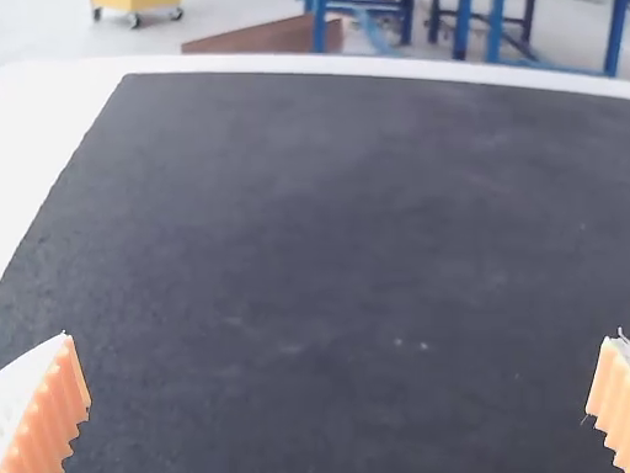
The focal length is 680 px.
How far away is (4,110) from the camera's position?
0.803m

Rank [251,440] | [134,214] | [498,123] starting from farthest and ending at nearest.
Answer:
[498,123] > [134,214] > [251,440]

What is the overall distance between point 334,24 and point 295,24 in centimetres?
24.2

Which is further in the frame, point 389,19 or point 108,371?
point 389,19

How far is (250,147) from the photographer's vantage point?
27.23 inches

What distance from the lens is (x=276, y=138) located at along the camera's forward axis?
0.718 m

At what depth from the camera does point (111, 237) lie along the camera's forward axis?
0.522 m

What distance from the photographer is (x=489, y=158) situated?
70.7cm

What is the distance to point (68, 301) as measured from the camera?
0.443 meters

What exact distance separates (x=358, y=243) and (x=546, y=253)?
0.157m

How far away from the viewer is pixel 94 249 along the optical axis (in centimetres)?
50.4

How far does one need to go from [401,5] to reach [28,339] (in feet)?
14.636

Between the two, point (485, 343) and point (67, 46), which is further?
point (67, 46)

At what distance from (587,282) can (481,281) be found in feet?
0.297

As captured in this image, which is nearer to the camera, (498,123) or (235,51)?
(498,123)

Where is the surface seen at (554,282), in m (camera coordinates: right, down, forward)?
(0.183, 0.035, 0.495)

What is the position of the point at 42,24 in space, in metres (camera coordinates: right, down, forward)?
(-2.269, -1.750, 4.914)

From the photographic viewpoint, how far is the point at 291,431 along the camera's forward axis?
0.354m

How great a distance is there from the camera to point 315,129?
74.4 centimetres

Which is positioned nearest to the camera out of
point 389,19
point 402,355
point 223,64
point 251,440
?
point 251,440

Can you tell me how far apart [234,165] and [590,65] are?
4.092 m

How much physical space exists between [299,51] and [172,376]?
301.8 cm

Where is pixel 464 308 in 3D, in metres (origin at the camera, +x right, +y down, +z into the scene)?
(0.103, 0.050, 0.462)
